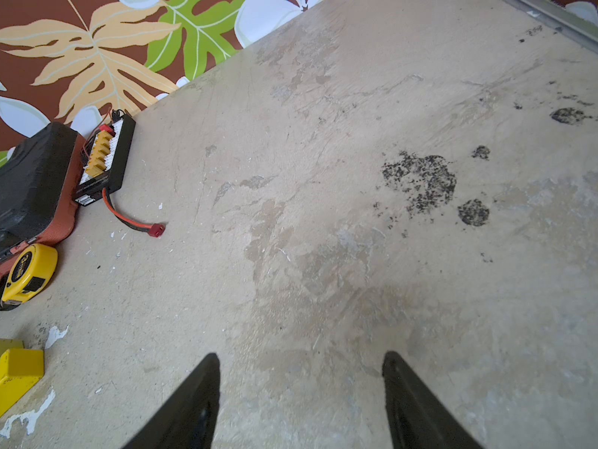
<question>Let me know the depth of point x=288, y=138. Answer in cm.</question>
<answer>About 27.0 cm.</answer>
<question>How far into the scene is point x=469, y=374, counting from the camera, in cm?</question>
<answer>About 13.8 cm.</answer>
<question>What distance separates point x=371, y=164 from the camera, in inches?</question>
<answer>About 8.6 in.</answer>
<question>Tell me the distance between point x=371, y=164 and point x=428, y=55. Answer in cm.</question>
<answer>About 13.1 cm.</answer>
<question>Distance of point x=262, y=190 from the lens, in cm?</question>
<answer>About 25.0 cm.</answer>
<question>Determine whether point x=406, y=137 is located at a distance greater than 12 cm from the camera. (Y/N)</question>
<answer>Y.</answer>
